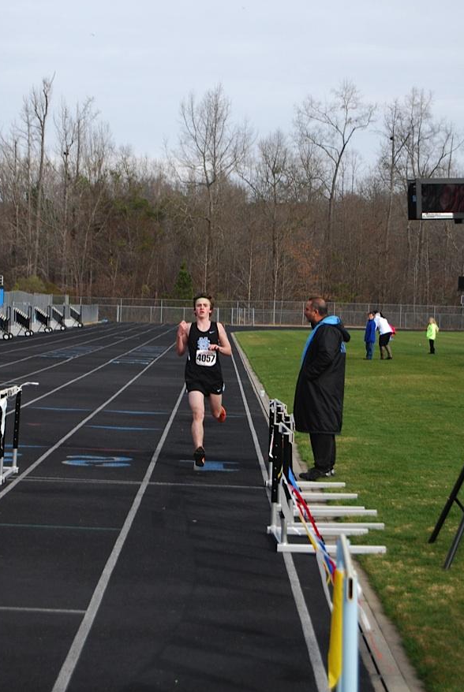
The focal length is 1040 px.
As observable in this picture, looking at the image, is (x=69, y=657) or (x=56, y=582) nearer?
(x=69, y=657)

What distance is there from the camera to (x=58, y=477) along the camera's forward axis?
36.9 feet

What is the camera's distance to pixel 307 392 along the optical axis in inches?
437

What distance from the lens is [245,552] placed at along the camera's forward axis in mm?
8138

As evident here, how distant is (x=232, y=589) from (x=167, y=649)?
4.38 feet

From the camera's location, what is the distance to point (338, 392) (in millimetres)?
11205

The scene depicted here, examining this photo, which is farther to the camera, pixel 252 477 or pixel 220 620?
pixel 252 477

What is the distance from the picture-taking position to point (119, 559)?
25.6 feet

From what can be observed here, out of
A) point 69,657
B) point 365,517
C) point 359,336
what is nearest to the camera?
point 69,657

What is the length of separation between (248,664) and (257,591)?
145 centimetres

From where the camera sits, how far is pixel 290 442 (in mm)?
8945

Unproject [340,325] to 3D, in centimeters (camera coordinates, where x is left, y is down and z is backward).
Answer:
(-119, -22, -1143)

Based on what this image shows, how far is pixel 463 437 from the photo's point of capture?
52.1 ft

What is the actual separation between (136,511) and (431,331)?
106 ft

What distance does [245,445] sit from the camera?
1435 centimetres

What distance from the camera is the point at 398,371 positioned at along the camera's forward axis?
3046 centimetres

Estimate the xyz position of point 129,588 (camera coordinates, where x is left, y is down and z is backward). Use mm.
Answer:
(693, 1632, -7022)

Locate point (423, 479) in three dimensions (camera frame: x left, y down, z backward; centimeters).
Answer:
(-215, 151, -1176)

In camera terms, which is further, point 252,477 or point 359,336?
point 359,336

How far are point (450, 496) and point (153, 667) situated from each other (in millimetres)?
3308

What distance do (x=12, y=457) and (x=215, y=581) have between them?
581 cm

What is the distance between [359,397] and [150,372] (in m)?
8.05

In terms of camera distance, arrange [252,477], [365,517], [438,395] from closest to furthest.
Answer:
1. [365,517]
2. [252,477]
3. [438,395]
